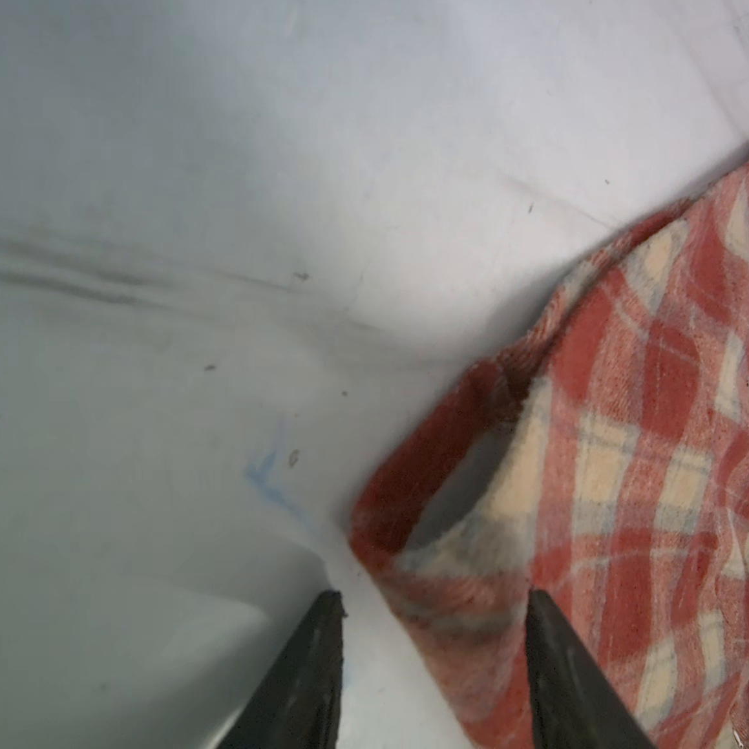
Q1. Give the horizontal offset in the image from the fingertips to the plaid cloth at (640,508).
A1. right: 4.0 inches

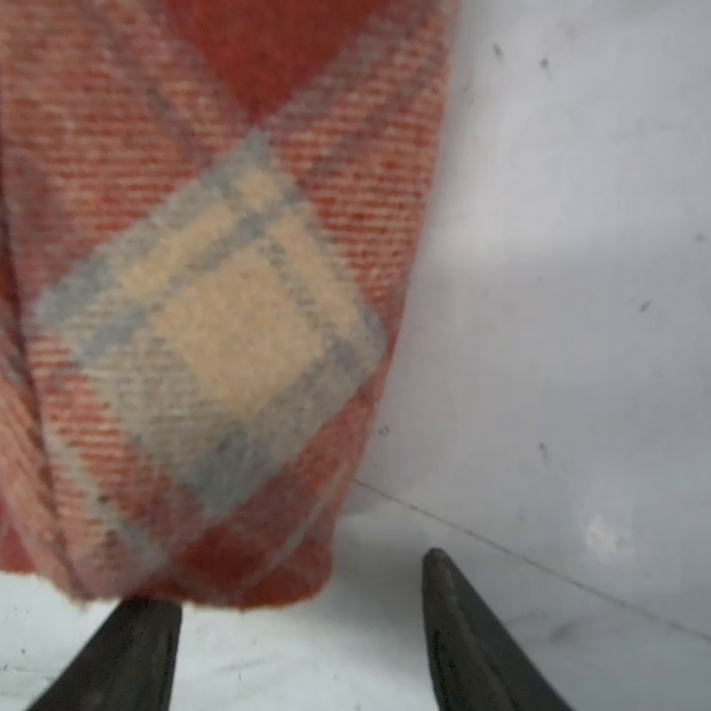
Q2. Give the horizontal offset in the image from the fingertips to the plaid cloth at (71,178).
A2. left: 1.3 inches

